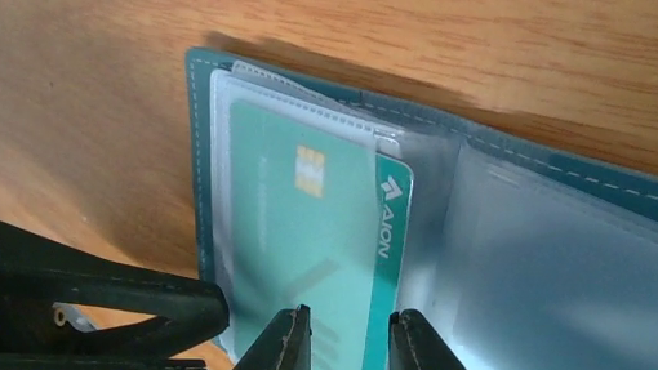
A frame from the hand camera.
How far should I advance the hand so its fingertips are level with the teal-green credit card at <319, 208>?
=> The forward offset of the teal-green credit card at <319, 208> from the gripper's fingertips along the gripper's axis is 1.1 in.
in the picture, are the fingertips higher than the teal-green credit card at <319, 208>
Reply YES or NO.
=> NO.
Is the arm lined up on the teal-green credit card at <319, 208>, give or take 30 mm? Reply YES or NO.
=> YES.
